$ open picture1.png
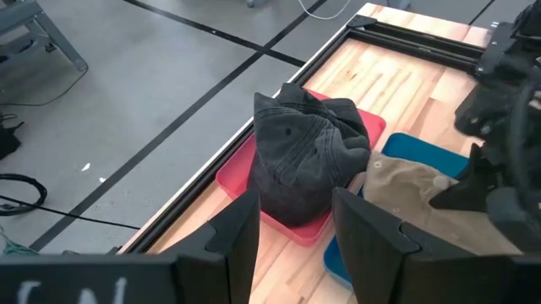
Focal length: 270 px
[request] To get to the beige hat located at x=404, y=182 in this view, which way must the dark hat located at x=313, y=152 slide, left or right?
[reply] right
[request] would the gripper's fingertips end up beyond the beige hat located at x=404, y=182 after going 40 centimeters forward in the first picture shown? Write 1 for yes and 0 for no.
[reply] 1
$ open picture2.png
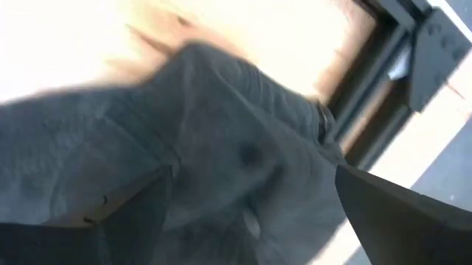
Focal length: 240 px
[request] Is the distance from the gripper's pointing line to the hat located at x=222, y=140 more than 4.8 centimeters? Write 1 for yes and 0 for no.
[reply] 0
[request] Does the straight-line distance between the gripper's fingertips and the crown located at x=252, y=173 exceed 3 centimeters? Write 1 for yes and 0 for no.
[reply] 1
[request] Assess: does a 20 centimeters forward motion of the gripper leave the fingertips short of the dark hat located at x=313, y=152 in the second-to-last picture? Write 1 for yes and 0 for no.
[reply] 1
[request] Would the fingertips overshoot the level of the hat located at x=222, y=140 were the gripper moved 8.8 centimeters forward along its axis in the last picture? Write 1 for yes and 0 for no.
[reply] 1
